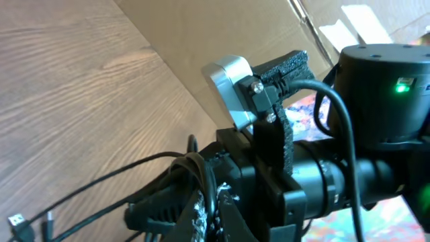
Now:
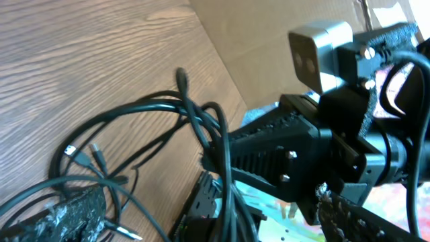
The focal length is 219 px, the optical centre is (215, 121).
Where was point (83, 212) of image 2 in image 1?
on the gripper
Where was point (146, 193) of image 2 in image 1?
out of view
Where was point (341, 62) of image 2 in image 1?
moved
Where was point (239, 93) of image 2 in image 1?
[213, 122]
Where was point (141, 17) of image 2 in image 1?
[97, 66]
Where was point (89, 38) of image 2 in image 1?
[37, 97]
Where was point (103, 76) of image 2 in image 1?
[55, 134]
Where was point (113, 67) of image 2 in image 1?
[67, 122]
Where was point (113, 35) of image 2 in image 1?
[66, 90]
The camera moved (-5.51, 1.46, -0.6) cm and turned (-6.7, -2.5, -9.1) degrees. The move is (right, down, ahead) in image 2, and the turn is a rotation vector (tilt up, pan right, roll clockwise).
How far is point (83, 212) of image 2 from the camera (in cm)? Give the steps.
In image 1: it moves with the camera, so can't triangulate
Depth: about 7.7 cm
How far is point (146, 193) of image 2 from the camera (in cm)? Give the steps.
In image 1: out of view, so can't triangulate
Depth: about 39.7 cm
